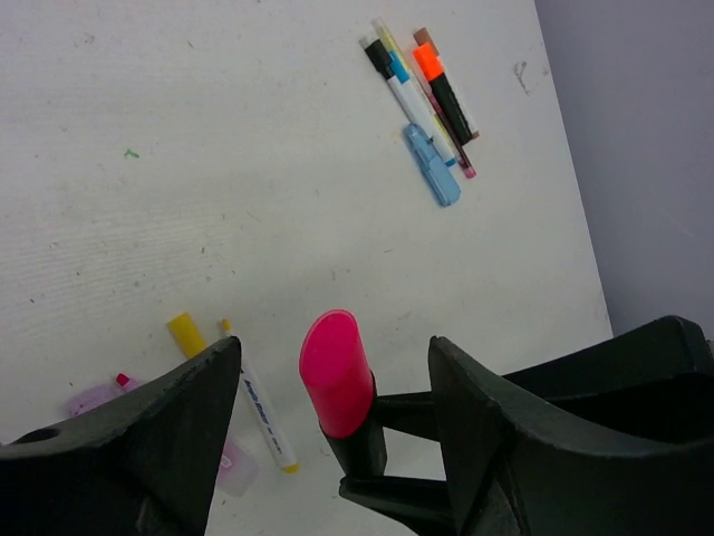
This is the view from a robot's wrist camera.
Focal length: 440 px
What direction, left or right, puts the gripper in line with the orange cap at pixel (425, 55)? Tell me briefly.
My answer: right.
How far must you still advance to be level with the yellow cap at pixel (184, 329)? Tell me briefly.
6.6 cm ahead.
How far ahead, along the approach direction, is the orange cap at pixel (425, 55) from the gripper fingers? Tell me briefly.
The orange cap at pixel (425, 55) is 35.2 cm ahead.
Hey, is the pink cap at pixel (336, 373) within 4.1 cm of your fingertips right now?
Yes
Should the end effector go left or right so it's aligned with the yellow cap at pixel (184, 329)? Tell me briefly.
I'm going with left.
